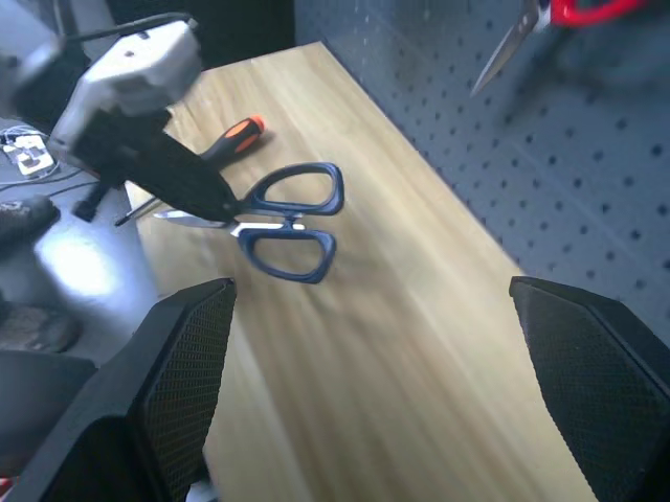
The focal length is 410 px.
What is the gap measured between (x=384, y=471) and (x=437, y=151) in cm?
29.0

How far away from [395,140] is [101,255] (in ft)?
3.18

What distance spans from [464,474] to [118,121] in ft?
0.97

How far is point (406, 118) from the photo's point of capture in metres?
0.44

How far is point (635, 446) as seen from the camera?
64mm

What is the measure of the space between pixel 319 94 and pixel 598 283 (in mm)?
361

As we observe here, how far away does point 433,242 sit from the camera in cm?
37.1

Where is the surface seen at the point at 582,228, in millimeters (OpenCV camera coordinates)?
(174, -15, 281)

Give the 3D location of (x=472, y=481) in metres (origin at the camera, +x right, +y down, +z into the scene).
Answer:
(0.092, 0.150, 0.263)

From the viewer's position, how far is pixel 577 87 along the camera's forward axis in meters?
0.25

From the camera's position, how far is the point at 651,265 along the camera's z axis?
245 millimetres

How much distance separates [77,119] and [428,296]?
0.27m

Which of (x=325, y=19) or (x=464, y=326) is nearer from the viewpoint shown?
(x=464, y=326)

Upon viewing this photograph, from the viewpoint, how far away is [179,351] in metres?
0.07

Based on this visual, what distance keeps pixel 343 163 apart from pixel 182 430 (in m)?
0.38

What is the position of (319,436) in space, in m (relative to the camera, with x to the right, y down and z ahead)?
(-0.007, 0.126, 0.277)

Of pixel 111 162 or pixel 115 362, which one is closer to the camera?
pixel 115 362

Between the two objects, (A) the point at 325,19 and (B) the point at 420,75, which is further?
(A) the point at 325,19

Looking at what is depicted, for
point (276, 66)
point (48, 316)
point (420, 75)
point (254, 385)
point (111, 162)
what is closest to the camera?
point (111, 162)

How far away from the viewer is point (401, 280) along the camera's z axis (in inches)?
13.70

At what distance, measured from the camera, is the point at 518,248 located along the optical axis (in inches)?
13.64

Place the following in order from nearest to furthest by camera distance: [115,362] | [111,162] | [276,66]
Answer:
[115,362] → [111,162] → [276,66]

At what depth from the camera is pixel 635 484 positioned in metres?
0.06
